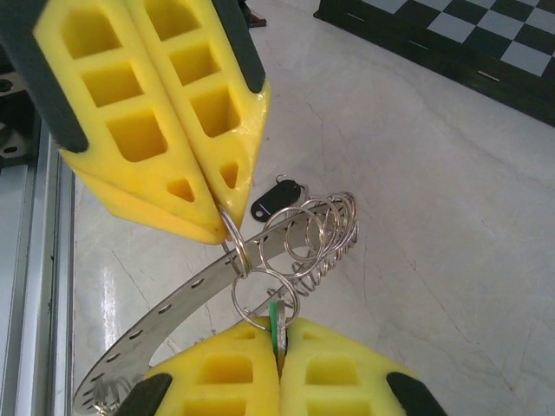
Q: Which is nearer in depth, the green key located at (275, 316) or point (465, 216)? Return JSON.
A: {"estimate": "green key located at (275, 316)"}
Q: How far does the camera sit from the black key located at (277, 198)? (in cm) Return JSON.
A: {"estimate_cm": 28.8}
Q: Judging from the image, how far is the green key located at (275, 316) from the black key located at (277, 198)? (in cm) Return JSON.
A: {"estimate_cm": 20.9}
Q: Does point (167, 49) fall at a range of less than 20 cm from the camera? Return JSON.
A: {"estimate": true}
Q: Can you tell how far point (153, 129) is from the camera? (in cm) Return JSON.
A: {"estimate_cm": 8.0}
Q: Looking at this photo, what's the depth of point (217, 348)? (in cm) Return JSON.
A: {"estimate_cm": 7.3}
